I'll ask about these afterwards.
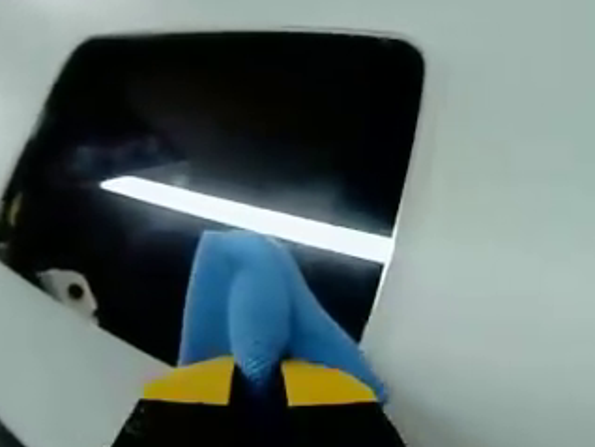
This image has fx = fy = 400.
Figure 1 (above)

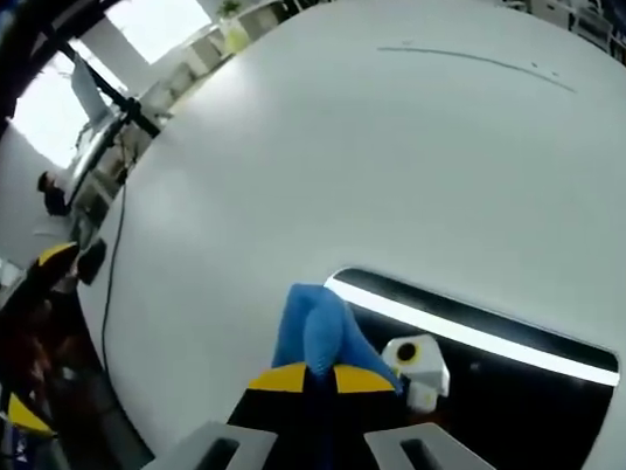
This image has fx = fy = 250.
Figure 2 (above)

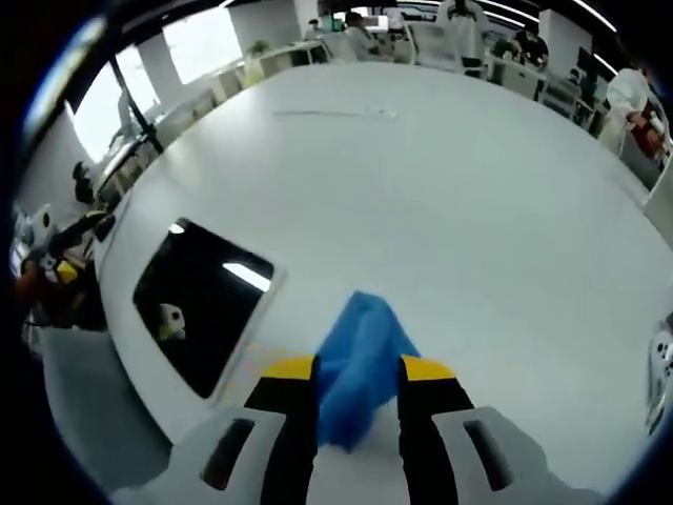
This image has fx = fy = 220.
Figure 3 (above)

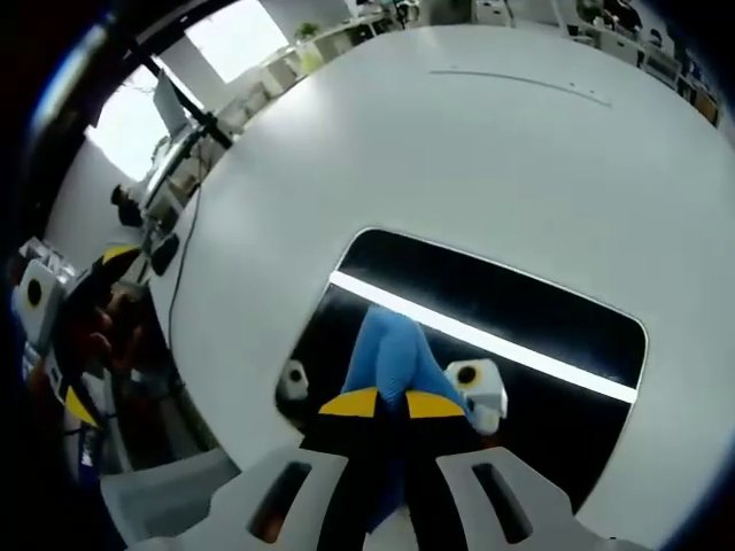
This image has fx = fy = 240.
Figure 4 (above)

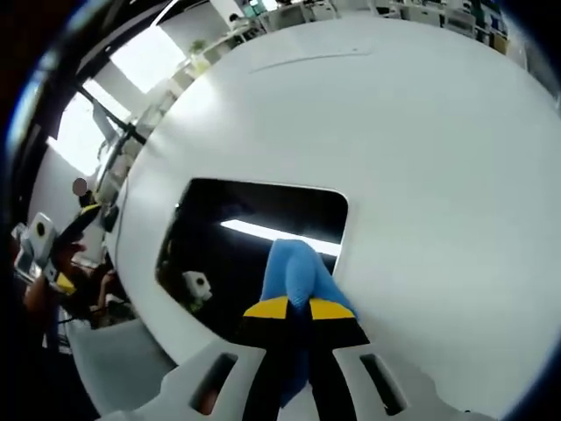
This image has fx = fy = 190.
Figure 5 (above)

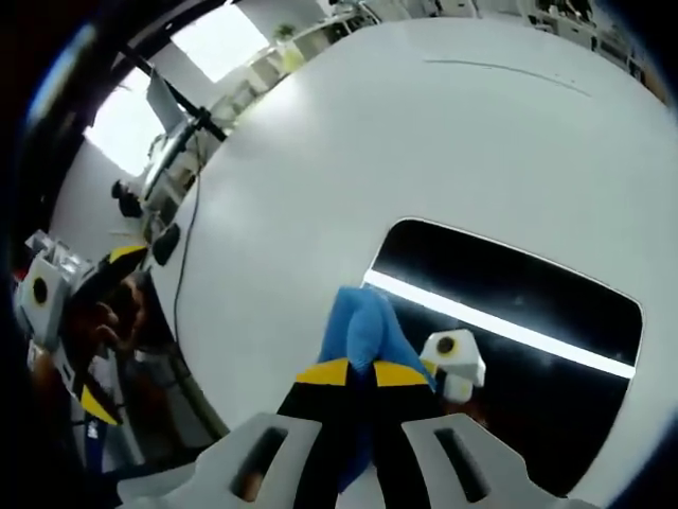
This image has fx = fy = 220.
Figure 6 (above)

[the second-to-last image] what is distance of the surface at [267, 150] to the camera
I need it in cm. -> The camera is 21.0 centimetres from the surface at [267, 150].
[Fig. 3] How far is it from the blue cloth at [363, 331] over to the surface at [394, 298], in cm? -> Looks like 4.5 centimetres.
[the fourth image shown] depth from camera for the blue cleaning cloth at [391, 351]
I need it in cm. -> Roughly 11.7 centimetres from the viewpoint.
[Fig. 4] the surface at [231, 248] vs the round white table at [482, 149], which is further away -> The surface at [231, 248] is further away.
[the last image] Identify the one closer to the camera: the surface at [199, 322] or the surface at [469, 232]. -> The surface at [469, 232].
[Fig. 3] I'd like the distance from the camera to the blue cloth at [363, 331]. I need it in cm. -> Roughly 15.4 centimetres.
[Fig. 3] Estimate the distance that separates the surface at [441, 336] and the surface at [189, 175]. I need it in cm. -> They're about 50.3 centimetres apart.
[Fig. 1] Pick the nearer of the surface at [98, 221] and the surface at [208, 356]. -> That would be the surface at [208, 356].
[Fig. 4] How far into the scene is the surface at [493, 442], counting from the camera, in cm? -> I'd say 10.0 centimetres.
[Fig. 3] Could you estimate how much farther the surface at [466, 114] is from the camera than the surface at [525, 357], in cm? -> Roughly 21.5 centimetres farther from the camera.
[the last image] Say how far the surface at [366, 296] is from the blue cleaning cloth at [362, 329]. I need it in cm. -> They're about 2.1 centimetres apart.
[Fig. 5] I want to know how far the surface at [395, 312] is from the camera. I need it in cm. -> Close to 10.5 centimetres.
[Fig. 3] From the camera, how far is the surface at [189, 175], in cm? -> It's about 35.0 centimetres away.
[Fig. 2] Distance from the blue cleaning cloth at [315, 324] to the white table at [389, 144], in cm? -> Estimated: 15.3 centimetres.
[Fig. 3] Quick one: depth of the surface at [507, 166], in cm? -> Around 25.6 centimetres.
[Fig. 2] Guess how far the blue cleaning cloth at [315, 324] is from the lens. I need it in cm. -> It's 11.5 centimetres away.
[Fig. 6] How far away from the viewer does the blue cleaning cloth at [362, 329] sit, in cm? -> Its depth is about 11.5 centimetres.
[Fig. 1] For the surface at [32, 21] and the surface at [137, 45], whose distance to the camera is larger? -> The surface at [32, 21], by depth.
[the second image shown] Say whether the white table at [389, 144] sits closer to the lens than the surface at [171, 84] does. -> yes
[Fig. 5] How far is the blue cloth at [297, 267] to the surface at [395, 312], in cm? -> It comes to 8.2 centimetres.
